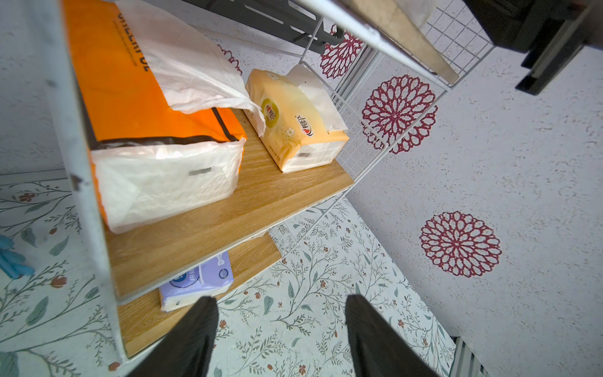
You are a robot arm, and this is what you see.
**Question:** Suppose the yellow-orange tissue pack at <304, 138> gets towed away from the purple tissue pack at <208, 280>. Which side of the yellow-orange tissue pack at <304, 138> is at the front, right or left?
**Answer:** right

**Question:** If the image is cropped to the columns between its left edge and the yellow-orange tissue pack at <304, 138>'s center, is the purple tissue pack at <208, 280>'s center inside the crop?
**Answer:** yes

